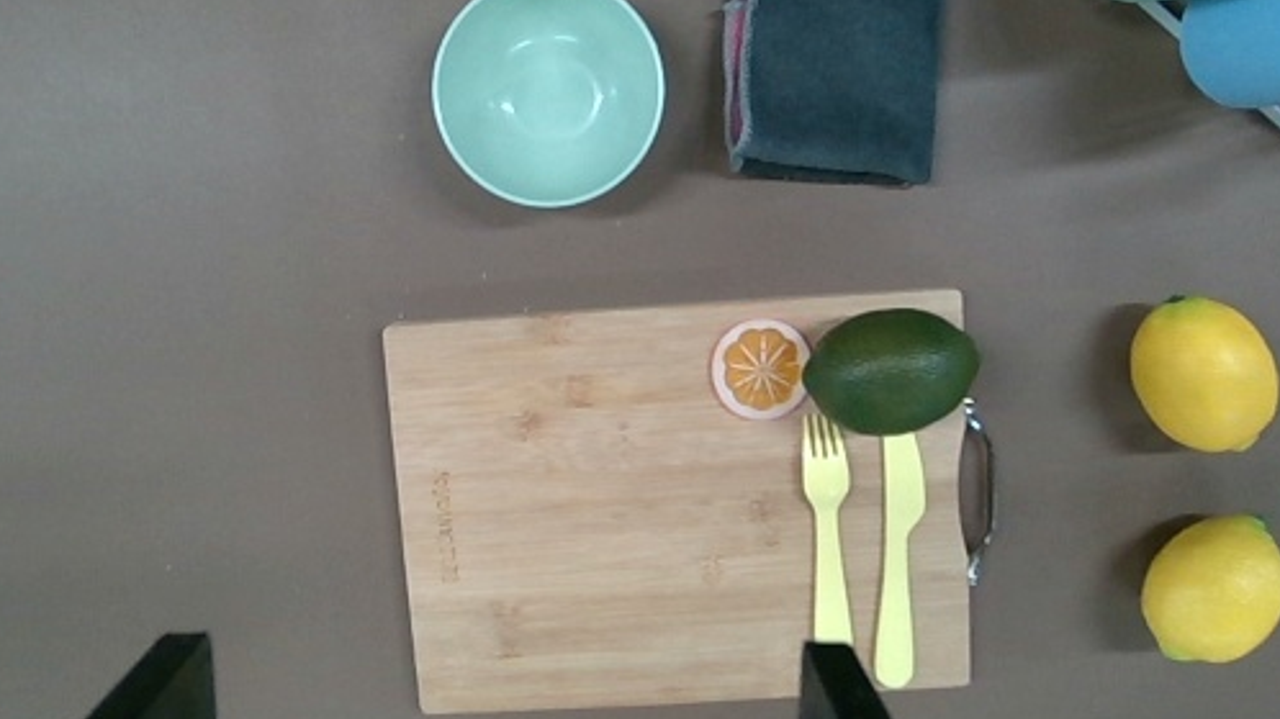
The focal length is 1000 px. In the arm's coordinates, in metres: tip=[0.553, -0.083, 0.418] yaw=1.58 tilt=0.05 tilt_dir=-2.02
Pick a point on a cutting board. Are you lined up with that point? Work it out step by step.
Cutting board: pixel (666, 504)
Going straight down, the gripper lands at: (591, 341)
Error right in the picture ≈ 0.042 m
Error up in the picture ≈ -0.096 m
Picture right, in the arm's axes = (cos(yaw), sin(yaw)) = (cos(1.58), sin(1.58)) = (-0.009, 1.000)
Picture up, in the arm's axes = (-sin(yaw), cos(yaw)) = (-1.000, -0.009)
Move = error right × picture right + error up × picture up = 0.042 × (-0.009, 1.000) + (-0.096) × (-1.000, -0.009) = (0.096, 0.043) m
Target = tip + move = (0.553, -0.083) + (0.096, 0.043) = (0.649, -0.040) m
Length of the move = √(0.096² + 0.043²) = 0.105 m
Lined up (within 0.02 m)? 0.105 ≥ 0.02, so no
